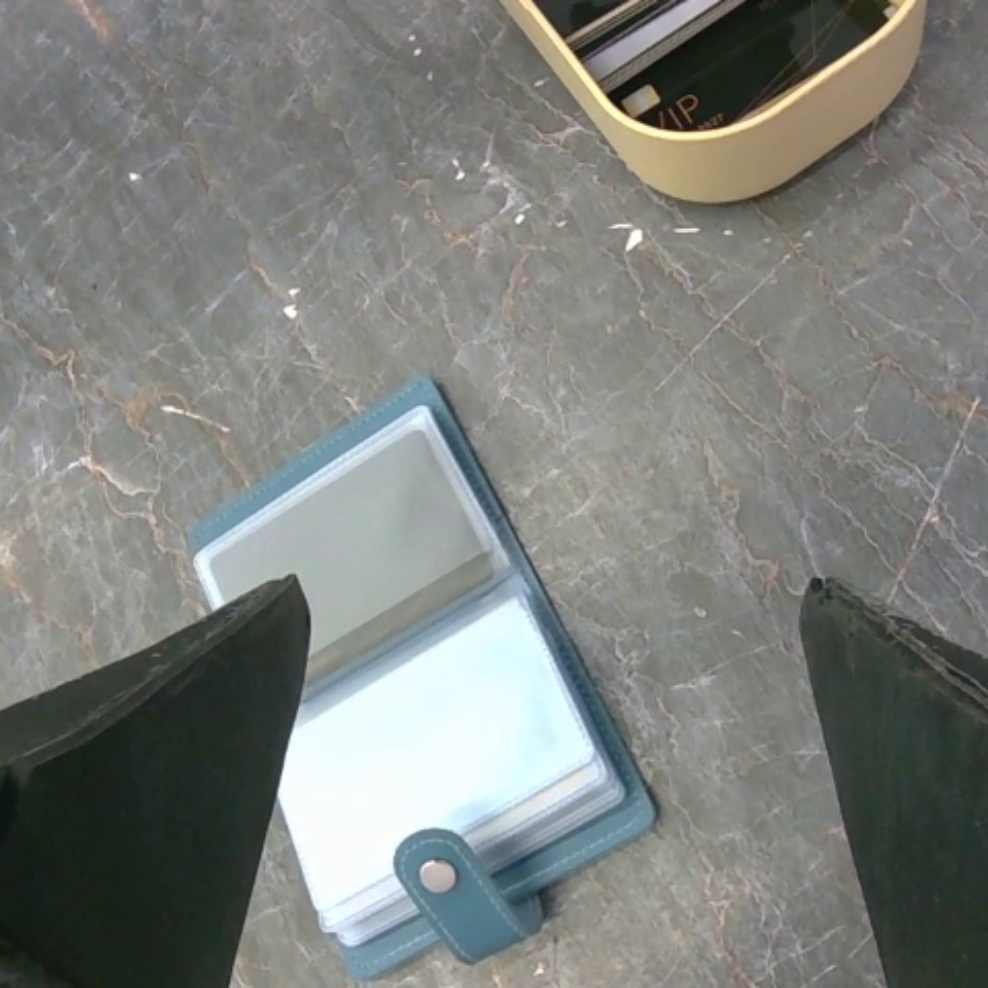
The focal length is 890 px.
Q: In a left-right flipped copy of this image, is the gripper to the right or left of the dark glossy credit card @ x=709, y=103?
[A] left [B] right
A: [B]
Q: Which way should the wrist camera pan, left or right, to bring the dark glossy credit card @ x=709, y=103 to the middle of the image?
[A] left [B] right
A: [B]
